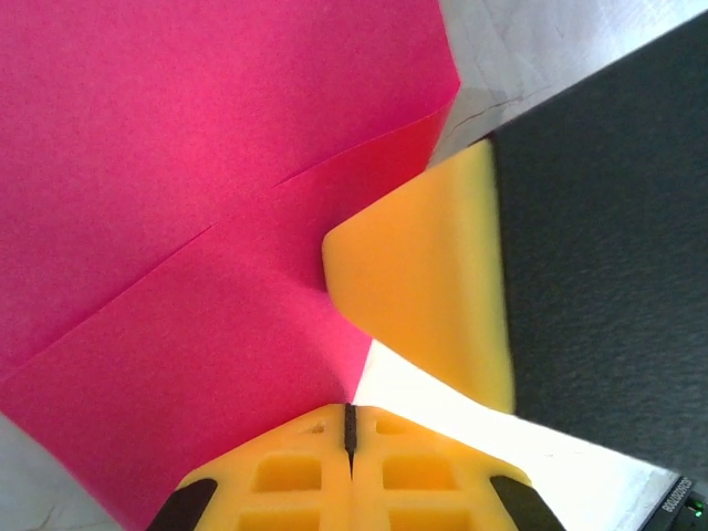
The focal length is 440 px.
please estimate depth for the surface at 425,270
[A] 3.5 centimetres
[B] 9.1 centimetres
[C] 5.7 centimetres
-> [C] 5.7 centimetres
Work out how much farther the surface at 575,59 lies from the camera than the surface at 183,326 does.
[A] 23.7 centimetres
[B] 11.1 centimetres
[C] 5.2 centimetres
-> [C] 5.2 centimetres
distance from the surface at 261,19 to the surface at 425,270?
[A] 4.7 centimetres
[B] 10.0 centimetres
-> [A] 4.7 centimetres
